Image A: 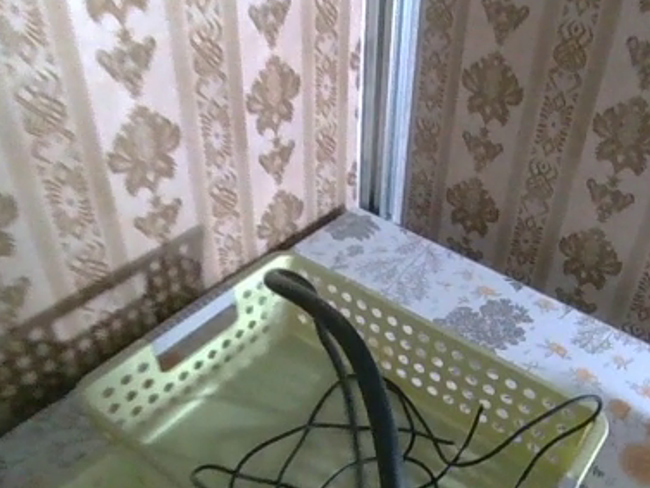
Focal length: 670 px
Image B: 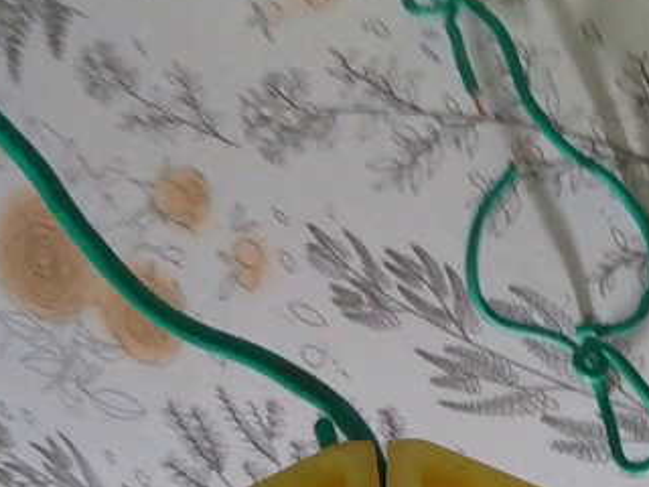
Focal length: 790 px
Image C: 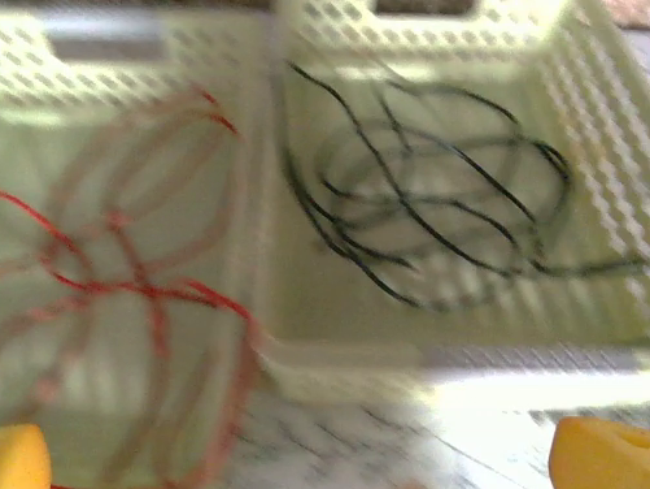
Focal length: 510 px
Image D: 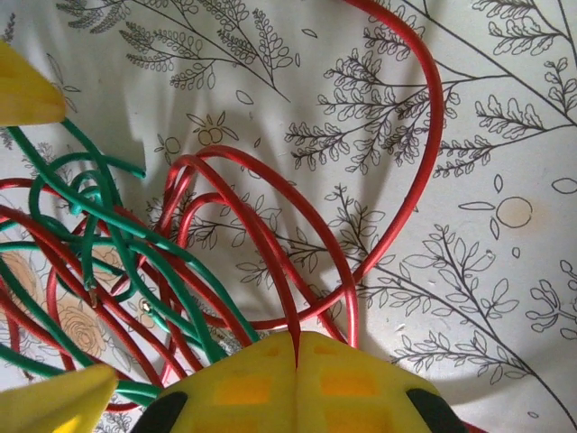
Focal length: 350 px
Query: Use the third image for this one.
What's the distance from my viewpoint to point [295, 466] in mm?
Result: It's about 240 mm away.
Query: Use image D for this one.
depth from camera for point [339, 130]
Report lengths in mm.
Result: The depth is 106 mm.
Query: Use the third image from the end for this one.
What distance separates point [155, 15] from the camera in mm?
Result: Estimated at 218 mm.
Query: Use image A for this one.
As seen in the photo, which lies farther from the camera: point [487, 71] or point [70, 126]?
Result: Point [487, 71] sits farther back.
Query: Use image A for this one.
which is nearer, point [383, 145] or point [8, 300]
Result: That's point [8, 300].
